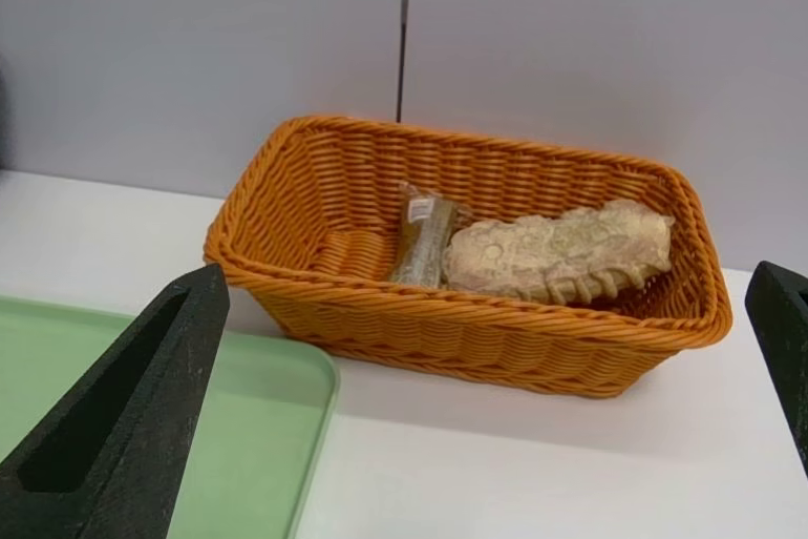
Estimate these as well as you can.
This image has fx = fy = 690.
Tell me the distance from the viewpoint to the orange basket. Report lengths in inches. A rough figure will do. Answer: Roughly 15 inches
How long is the orange basket, as best you can tell (inches)? A rough figure will do. Answer: Roughly 12 inches
